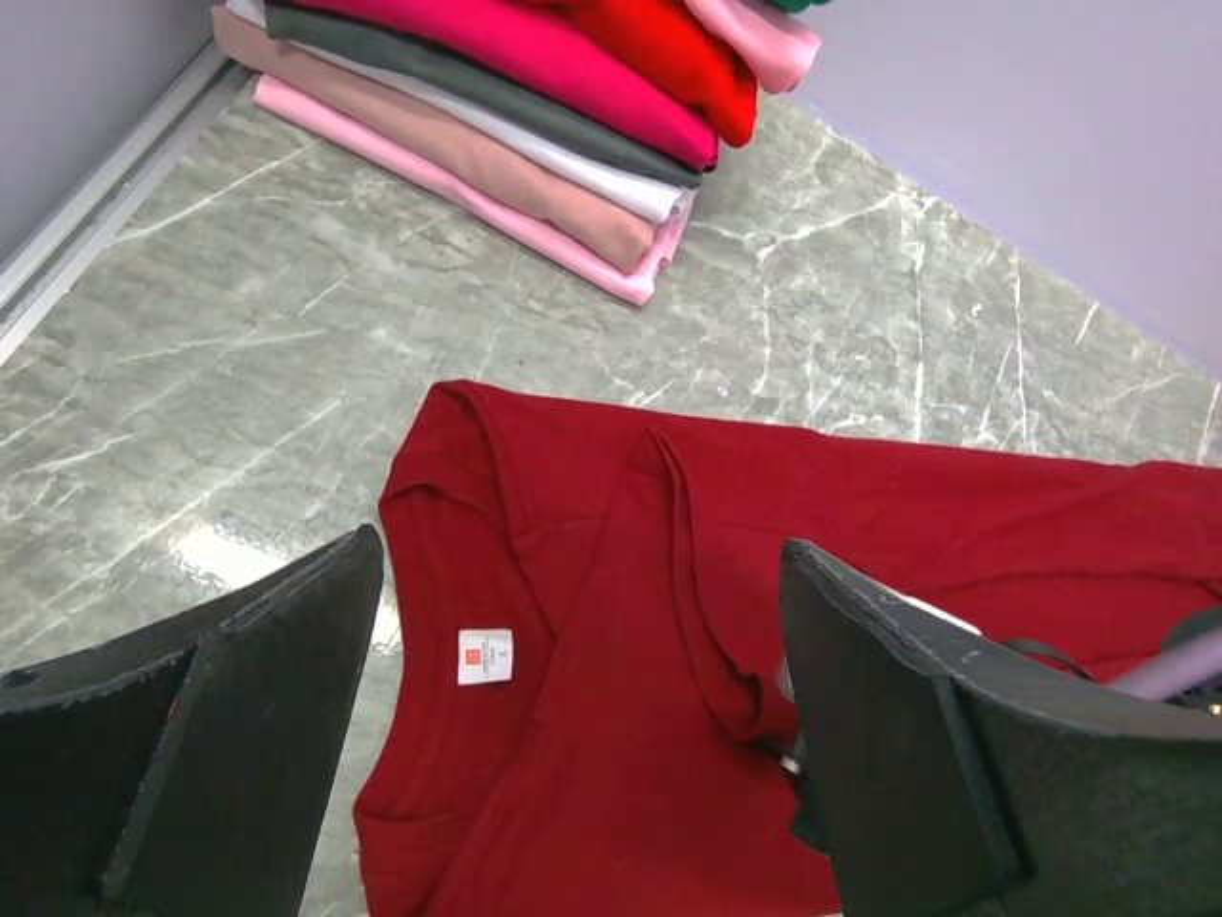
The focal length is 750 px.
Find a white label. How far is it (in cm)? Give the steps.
Location: (485, 650)
Edges: (459, 657), (512, 657)
Apparent size = 512 − 459 = 53 px
Actual size ≈ 2.5 cm
Distance = focal length × actual size ÷ apparent size = 750 × 2.5 ÷ 53 = 35.4 cm
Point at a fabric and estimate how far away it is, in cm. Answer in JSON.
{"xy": [277, 96], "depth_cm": 40.6}
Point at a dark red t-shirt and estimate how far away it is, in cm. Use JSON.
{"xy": [596, 784], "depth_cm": 35.3}
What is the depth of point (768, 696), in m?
0.39
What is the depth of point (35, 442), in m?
0.32
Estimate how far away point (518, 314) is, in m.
0.43
